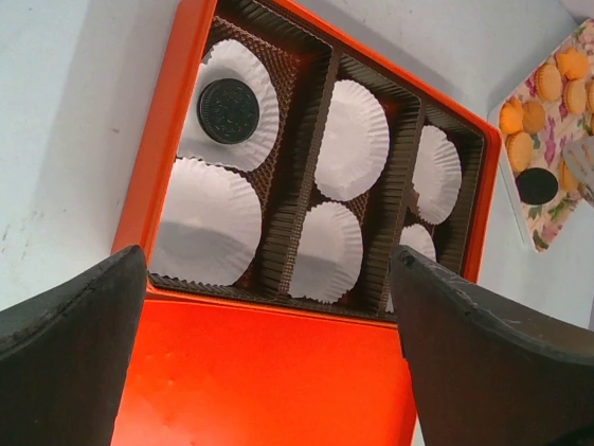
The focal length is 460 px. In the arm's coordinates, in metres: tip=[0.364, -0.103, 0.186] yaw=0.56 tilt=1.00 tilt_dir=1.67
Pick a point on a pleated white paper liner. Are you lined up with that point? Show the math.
Pleated white paper liner: pixel (233, 64)
Where the gripper would land if lowered vertically: (136, 228)
Error right in the image ~ 0.080 m
Error up in the image ~ 0.110 m
Image right, in the arm's axes = (cos(yaw), sin(yaw)) = (cos(0.56), sin(0.56)) = (0.847, 0.531)
Image up, in the arm's axes = (-sin(yaw), cos(yaw)) = (-0.531, 0.847)
Move = error right * image right + error up * image up = 0.080 * (0.847, 0.531) + 0.110 * (-0.531, 0.847) = (0.009, 0.136) m
New position = tip + move = (0.364, -0.103) + (0.009, 0.136) = (0.373, 0.033) m
Distance to move = sqrt(0.009**2 + 0.136**2) = 0.136 m
Lined up (within 0.02 m)? 0.136 >= 0.02, so no
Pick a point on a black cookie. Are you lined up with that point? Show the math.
Black cookie: pixel (227, 103)
Where the gripper would land if lowered vertically: (136, 228)
Error right in the image ~ 0.073 m
Error up in the image ~ 0.081 m
Image right, in the arm's axes = (cos(yaw), sin(yaw)) = (cos(0.56), sin(0.56)) = (0.847, 0.531)
Image up, in the arm's axes = (-sin(yaw), cos(yaw)) = (-0.531, 0.847)
Move = error right * image right + error up * image up = 0.073 * (0.847, 0.531) + 0.081 * (-0.531, 0.847) = (0.019, 0.107) m
New position = tip + move = (0.364, -0.103) + (0.019, 0.107) = (0.383, 0.004) m
Distance to move = sqrt(0.019**2 + 0.107**2) = 0.109 m
Lined up (within 0.02 m)? 0.109 >= 0.02, so no
